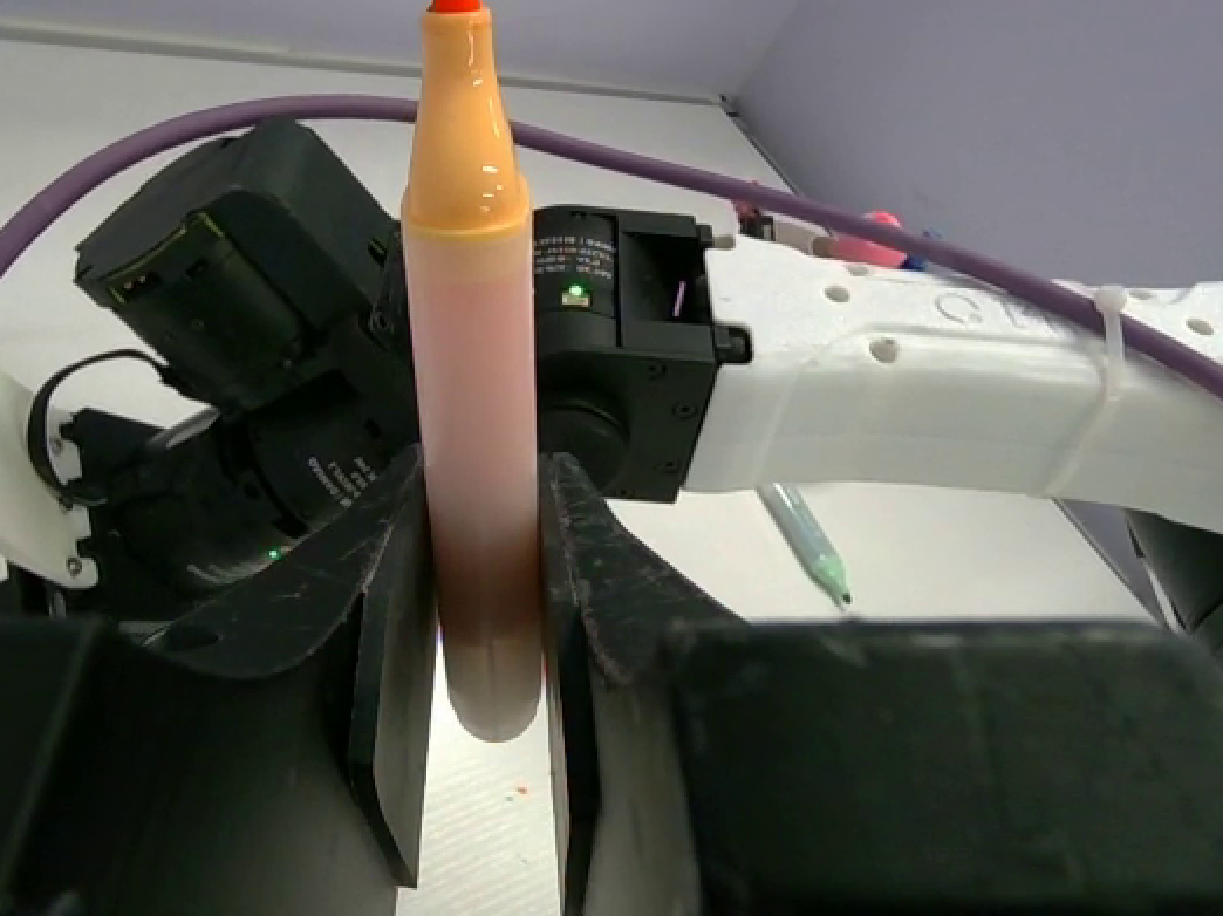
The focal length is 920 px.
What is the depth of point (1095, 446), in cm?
25.9
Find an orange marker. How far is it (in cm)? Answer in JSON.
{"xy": [465, 212], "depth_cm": 9.9}
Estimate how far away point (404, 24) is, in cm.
78.6
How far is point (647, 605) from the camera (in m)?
0.083
